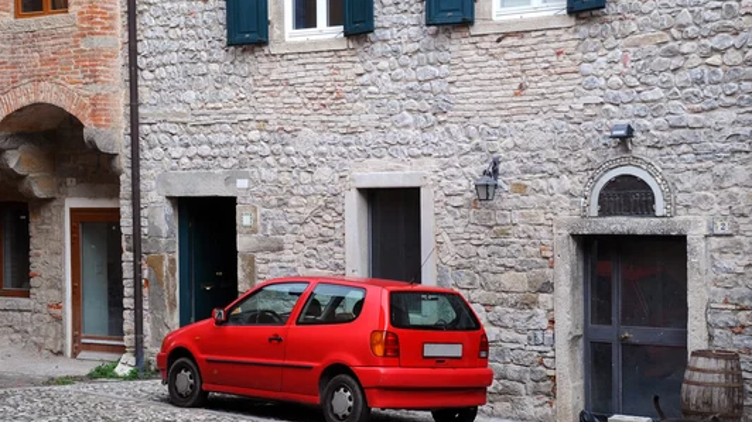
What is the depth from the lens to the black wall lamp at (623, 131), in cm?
1315.6
